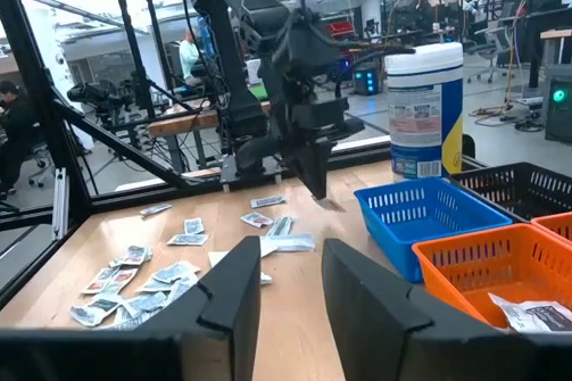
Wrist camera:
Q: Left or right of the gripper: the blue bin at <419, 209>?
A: Right
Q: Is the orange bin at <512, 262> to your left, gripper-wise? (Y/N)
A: N
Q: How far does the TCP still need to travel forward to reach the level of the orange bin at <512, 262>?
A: 21.6 centimetres
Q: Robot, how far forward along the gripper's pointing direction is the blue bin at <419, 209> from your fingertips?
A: 36.6 centimetres
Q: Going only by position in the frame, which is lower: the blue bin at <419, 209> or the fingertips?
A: The fingertips
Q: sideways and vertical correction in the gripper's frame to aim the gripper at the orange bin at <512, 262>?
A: 23.5 centimetres to the right and 12.5 centimetres down
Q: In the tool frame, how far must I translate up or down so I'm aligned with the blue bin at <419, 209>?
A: 13.1 centimetres down
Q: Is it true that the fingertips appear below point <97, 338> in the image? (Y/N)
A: N
